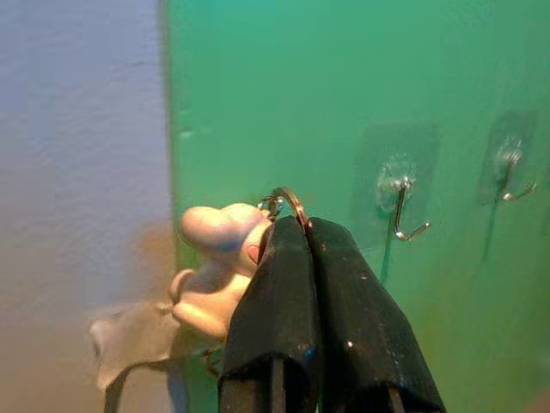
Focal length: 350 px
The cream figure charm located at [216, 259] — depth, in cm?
It's 11.6 centimetres away.
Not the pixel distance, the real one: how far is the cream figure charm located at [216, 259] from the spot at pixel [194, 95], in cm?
I get 5.4 centimetres.
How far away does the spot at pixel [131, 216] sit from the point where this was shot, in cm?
Its depth is about 11.9 centimetres.
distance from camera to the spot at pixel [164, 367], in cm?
Close to 14.6 centimetres.
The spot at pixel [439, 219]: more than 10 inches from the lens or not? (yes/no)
no
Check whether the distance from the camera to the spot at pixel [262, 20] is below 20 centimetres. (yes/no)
yes
